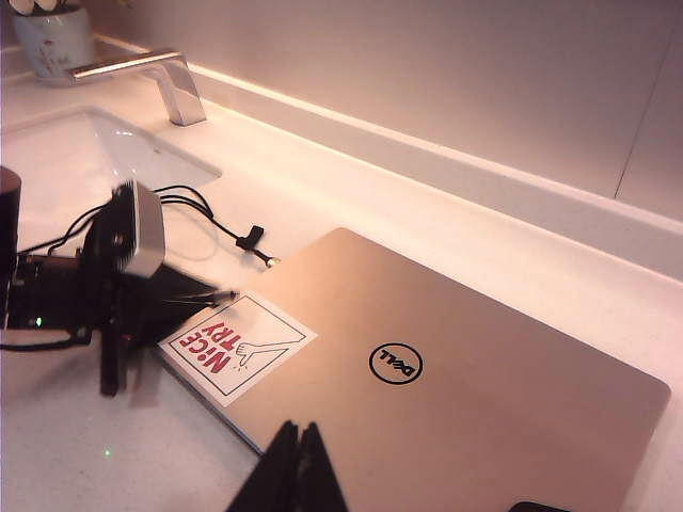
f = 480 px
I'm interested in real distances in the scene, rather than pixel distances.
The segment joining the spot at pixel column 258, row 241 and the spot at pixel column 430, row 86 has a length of 27.2 centimetres.
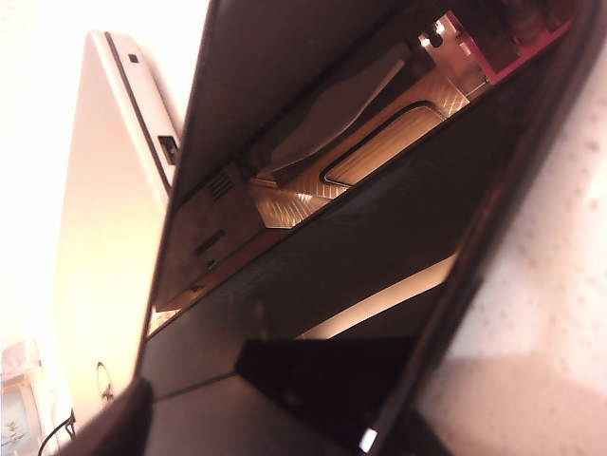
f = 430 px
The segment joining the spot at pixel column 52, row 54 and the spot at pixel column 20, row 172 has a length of 21.3 centimetres.
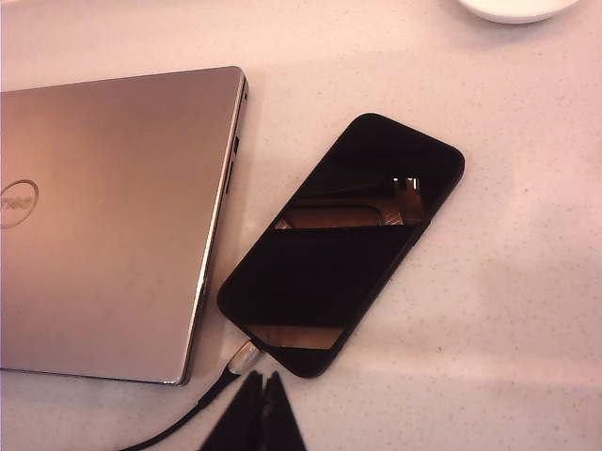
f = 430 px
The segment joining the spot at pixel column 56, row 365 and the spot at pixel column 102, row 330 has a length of 3.2 centimetres.
